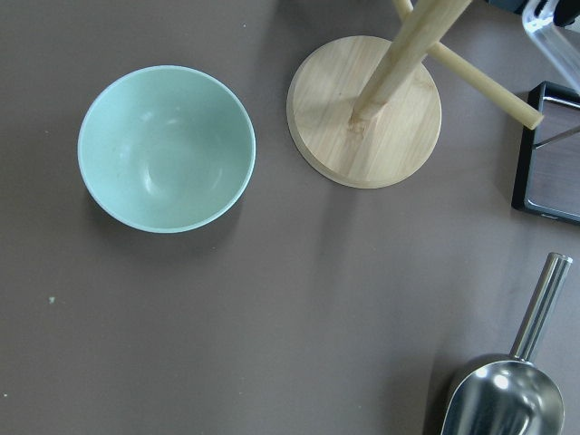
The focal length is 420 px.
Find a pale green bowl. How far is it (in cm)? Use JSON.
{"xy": [166, 149], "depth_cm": 37.0}
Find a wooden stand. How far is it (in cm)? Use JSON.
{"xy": [363, 111], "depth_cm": 37.8}
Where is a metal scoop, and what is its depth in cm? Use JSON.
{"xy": [508, 400], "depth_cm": 34.8}
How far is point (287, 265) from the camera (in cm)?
37.9
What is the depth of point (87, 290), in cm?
35.8
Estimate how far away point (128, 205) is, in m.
0.34
